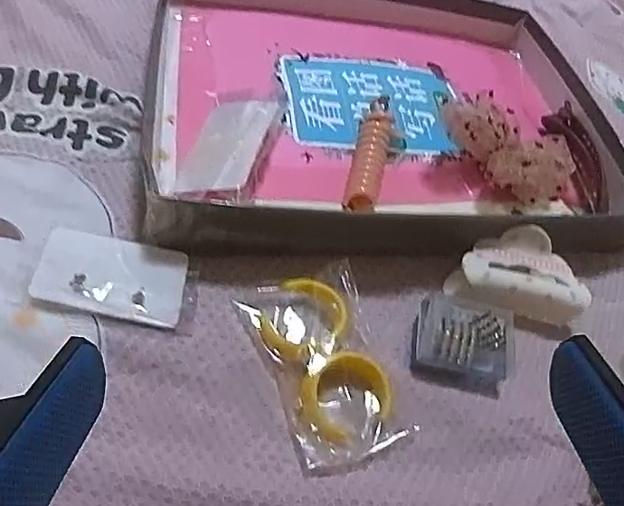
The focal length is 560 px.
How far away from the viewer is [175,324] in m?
0.219

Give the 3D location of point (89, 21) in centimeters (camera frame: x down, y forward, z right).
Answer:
(-14.7, 31.9, -14.6)

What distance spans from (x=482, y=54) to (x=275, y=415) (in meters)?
0.346

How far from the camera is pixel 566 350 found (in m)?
0.106

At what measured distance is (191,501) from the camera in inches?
7.15

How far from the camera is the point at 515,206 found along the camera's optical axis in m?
0.322

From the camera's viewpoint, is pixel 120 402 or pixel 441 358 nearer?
pixel 120 402

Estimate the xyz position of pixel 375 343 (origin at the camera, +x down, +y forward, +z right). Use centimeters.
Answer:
(4.0, 24.4, 2.8)

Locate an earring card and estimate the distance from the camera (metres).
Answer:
(108, 289), 0.218 metres

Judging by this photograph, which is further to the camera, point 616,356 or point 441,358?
point 616,356

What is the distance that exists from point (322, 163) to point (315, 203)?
0.030 m

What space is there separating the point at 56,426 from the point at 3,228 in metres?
0.170

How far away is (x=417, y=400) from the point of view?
23.1 cm

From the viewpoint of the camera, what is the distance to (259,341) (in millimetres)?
230

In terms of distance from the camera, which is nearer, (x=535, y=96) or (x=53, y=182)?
(x=53, y=182)

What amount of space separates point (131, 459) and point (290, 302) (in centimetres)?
9.8

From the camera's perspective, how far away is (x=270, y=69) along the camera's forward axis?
0.342 m

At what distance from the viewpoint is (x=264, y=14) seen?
378mm
